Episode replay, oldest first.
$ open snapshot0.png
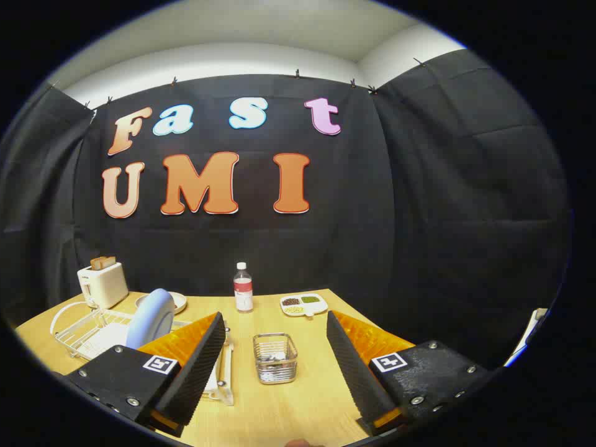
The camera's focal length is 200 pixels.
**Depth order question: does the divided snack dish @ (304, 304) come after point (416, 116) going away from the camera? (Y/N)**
N

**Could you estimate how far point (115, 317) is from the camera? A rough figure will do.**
about 37 cm

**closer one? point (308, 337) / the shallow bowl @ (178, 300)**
point (308, 337)

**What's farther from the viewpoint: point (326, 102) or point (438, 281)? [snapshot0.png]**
point (326, 102)

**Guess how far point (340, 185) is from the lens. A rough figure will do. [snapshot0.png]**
about 91 cm

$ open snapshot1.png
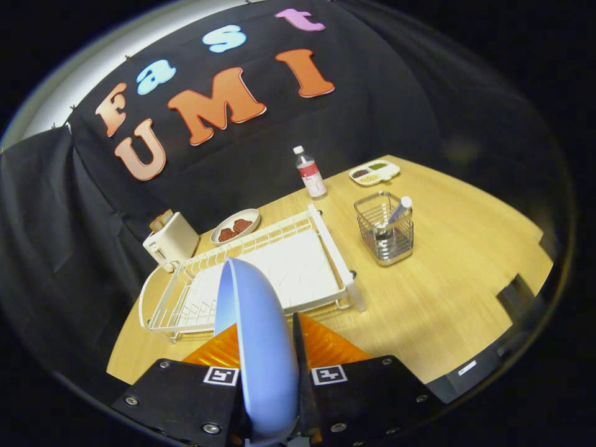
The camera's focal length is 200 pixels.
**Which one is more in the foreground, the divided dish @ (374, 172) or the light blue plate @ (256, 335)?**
the light blue plate

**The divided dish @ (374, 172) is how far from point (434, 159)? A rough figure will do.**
about 42 cm

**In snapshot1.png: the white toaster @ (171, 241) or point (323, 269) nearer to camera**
point (323, 269)

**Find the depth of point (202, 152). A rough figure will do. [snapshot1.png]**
about 74 cm

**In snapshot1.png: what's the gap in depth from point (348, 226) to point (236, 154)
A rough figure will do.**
about 29 cm

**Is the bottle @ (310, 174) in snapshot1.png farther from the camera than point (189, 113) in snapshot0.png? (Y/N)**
N

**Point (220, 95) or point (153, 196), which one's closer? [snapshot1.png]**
point (220, 95)

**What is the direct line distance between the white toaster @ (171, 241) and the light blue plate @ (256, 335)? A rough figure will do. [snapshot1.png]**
about 62 cm

